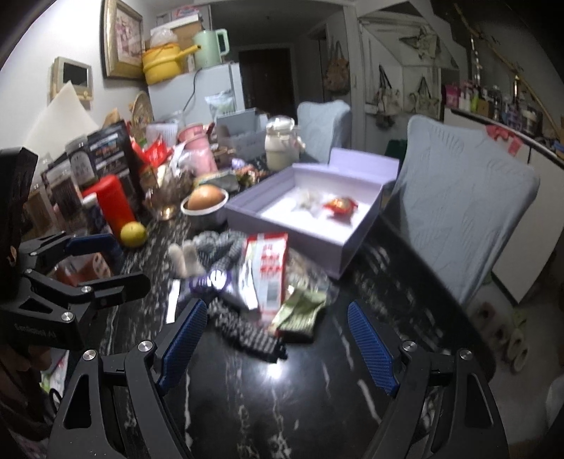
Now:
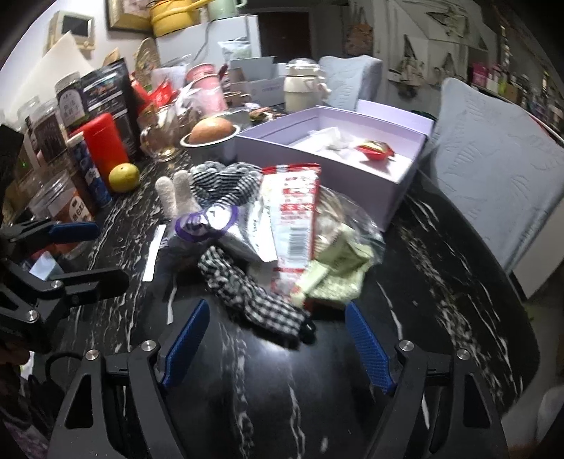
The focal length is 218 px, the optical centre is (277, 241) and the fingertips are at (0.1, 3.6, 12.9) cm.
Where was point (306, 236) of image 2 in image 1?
[278, 288]
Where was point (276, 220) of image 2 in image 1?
[257, 278]
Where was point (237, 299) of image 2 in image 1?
[234, 332]
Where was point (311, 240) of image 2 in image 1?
[281, 291]
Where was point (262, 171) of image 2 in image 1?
[247, 239]
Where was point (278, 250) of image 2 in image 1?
[259, 300]
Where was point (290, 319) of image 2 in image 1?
[268, 343]
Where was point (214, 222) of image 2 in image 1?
[216, 284]
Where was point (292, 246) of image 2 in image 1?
[269, 296]
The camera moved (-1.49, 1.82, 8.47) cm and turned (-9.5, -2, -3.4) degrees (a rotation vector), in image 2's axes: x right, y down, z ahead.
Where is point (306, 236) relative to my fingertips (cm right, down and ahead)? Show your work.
Same point in image 1: (278, 288)
Lens distortion: small
With the camera's turn undone = (278, 288) rotated by (9.5, 2, 3.4) degrees = (284, 251)
Disparity in x = 284 − 306 = -22 px
Pixels from centre = 284 − 277 = 7 px
Depth = (focal length × move right − pixels from centre × move ahead) / disparity = (218 × (-1.49) − 7 × 8.47) / (-22) = (-324.82 − 59.29) / (-22) = -384.11 / (-22) = 17.5 cm
Right of the camera = (x − centre x) × depth / focal length = (306 − 277) × 17.5 / 218 = 2.3 cm
Down from the camera = (y − centre y) × depth / focal length = (236 − 241) × 17.5 / 218 = -0.4 cm
From the fingertips = (right, down, depth) − fingertips = (2.3, -0.4, 17.5) − (0.1, 3.6, 12.9) = (2.2, -4.0, 4.6) cm
If I closed now, would that point be between the fingertips? no
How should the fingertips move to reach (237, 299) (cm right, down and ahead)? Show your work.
Same point in image 1: (234, 332)
Lens distortion: too large to triangulate
Depth by eye ≈ 13.8 cm
Right of the camera ≈ -2.7 cm
Down from the camera ≈ 3.8 cm
From the fingertips = (right, down, depth) − fingertips = (-2.7, 3.8, 13.8) − (0.1, 3.6, 12.9) = (-2.8, 0.2, 0.9) cm
If I closed now, would that point be between the fingertips? maybe
